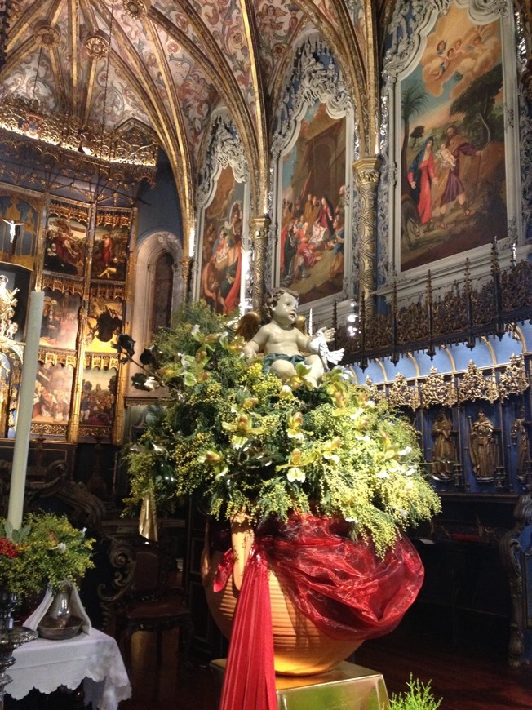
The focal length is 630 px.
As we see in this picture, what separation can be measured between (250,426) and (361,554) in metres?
0.62

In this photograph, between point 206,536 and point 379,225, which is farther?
point 379,225

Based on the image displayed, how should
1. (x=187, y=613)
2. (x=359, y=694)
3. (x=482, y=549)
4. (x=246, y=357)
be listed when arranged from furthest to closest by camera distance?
(x=482, y=549)
(x=187, y=613)
(x=246, y=357)
(x=359, y=694)

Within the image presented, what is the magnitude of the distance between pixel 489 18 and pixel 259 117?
552cm

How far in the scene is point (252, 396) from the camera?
2.46 meters

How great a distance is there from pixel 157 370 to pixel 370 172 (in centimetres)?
820

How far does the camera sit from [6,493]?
5.75 meters

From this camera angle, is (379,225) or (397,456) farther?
(379,225)

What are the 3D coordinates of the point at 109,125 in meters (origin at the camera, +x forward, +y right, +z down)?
(16.41, -4.06, -5.97)

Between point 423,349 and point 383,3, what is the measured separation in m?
6.11

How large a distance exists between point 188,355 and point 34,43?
15075 millimetres

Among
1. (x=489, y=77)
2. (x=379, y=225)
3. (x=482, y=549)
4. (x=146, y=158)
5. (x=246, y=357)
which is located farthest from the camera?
(x=146, y=158)

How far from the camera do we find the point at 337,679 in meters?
2.18

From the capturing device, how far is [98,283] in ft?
51.0

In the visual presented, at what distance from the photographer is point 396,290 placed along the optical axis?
343 inches

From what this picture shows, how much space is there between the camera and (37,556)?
2.20 m

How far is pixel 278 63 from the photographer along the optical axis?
12.8 m

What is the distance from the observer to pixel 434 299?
859 centimetres

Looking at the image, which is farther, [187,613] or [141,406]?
[141,406]

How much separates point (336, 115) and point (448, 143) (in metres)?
2.97

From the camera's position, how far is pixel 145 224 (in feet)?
53.7

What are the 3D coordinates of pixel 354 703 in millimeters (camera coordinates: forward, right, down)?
(2150, 301, 1188)

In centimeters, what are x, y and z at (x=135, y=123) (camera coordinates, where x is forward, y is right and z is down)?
(1616, -333, -592)
